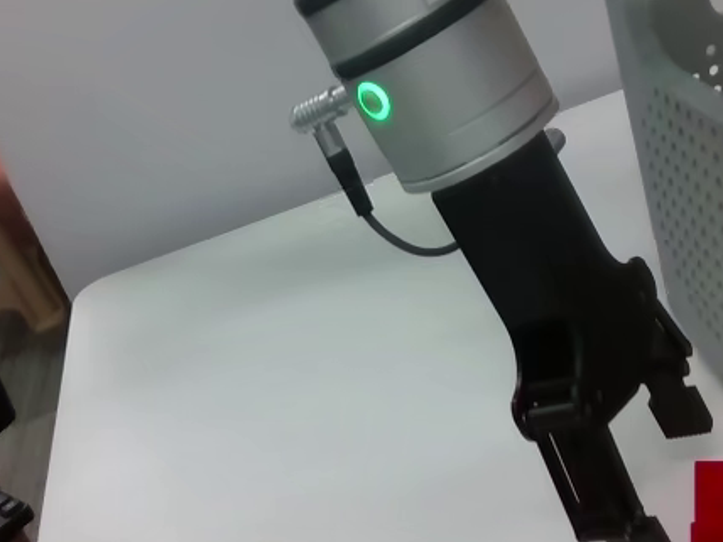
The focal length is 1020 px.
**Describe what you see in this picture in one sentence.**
A silver robot arm end with a glowing green ring and a black gripper reaches over a white table, with a grey perforated container on the right and part of a red object in the lower right corner.

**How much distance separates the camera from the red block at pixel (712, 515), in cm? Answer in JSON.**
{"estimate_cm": 39.0}

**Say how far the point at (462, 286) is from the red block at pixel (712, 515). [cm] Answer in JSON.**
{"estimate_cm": 23.9}

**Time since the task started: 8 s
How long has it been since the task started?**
It has been 8 seconds since the task started.

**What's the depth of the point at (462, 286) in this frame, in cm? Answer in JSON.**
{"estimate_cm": 60.3}

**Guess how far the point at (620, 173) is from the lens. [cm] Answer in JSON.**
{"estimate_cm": 66.4}

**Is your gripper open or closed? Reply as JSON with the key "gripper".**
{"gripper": "open"}

